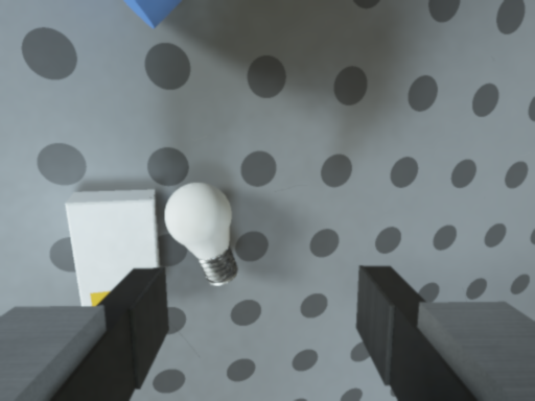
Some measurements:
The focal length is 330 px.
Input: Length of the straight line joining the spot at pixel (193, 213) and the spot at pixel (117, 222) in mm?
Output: 35
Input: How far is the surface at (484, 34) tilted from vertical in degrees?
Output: 90
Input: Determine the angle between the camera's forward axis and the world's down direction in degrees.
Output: 26
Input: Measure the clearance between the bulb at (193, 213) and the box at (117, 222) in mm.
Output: 4
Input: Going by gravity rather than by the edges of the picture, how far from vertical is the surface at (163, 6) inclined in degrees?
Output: 13
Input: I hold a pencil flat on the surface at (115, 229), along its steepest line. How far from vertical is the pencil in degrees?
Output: 90
